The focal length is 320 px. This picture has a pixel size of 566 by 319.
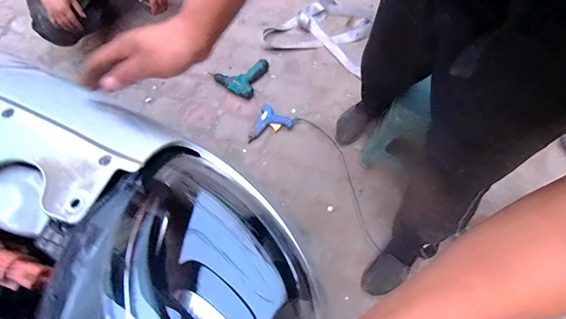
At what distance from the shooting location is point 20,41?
1387 mm

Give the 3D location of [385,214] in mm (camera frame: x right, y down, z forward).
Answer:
(364, 193, 1146)

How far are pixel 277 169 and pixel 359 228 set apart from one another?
14.41 inches

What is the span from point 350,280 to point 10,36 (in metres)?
1.71

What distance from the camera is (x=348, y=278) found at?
106.5 cm

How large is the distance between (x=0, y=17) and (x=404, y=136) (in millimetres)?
1800

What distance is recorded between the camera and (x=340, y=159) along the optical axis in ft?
4.08

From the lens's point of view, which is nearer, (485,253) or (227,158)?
(485,253)

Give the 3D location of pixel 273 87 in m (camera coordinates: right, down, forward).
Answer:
(-0.040, -0.304, 1.370)

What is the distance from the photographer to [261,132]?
1268mm

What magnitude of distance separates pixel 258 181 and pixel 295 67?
54.6 centimetres

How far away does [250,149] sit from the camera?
1.25m

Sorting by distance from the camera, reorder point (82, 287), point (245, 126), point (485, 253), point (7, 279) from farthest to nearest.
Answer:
point (245, 126) → point (7, 279) → point (485, 253) → point (82, 287)

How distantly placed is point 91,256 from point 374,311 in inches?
11.07

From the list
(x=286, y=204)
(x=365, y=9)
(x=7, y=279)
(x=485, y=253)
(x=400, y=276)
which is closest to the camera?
(x=485, y=253)

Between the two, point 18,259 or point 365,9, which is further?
point 365,9

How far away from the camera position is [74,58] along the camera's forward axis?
4.465 ft

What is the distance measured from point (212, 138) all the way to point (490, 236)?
3.584ft

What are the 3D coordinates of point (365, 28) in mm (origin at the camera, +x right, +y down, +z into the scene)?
(379, -601, 1489)

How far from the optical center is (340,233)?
112.3cm

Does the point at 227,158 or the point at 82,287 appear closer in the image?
the point at 82,287

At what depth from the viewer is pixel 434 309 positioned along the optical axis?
0.983ft

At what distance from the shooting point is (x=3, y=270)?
0.35 m
